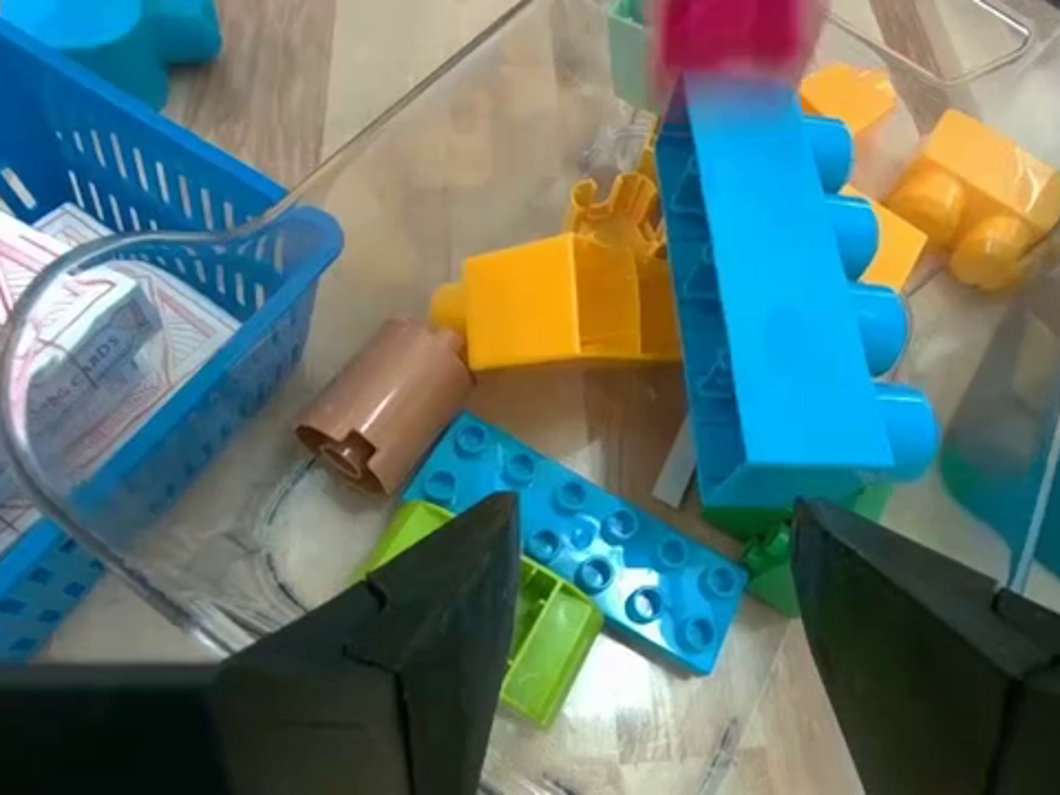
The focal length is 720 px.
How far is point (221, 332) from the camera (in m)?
0.19
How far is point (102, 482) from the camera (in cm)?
13.9
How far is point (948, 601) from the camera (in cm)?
7.1
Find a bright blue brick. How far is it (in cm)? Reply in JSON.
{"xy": [665, 586], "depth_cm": 20.0}
